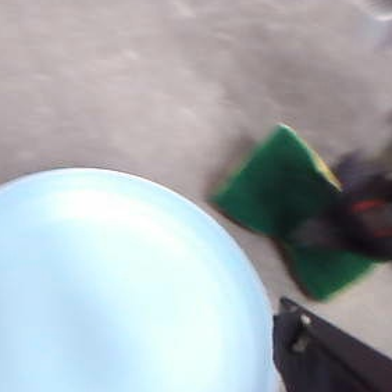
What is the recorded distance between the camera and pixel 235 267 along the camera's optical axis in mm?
401

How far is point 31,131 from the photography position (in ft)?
1.416

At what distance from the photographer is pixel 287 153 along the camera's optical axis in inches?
17.53

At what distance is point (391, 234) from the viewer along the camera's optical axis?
371 millimetres

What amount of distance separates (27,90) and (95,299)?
170 mm

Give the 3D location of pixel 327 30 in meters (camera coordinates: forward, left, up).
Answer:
(0.581, -0.115, 0.148)

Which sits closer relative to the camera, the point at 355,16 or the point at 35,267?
the point at 35,267

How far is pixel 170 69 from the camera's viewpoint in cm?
50.2

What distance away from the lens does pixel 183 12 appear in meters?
0.541

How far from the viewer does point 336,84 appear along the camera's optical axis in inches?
21.48

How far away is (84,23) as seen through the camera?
50.1 cm

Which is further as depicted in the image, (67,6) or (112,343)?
(67,6)

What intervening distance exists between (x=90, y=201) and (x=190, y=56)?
0.175 meters

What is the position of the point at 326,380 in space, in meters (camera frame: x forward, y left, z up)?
(0.110, -0.021, -0.031)

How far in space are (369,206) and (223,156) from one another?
4.99 inches

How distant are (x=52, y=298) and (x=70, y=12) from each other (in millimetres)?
251

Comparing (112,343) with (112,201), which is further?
(112,201)
